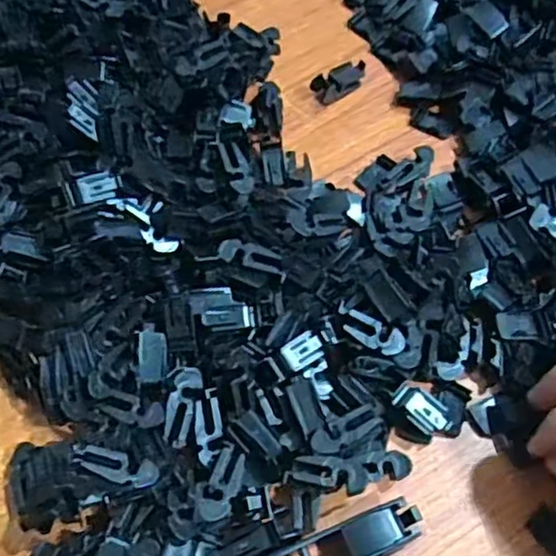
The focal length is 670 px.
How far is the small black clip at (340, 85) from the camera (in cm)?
33.4
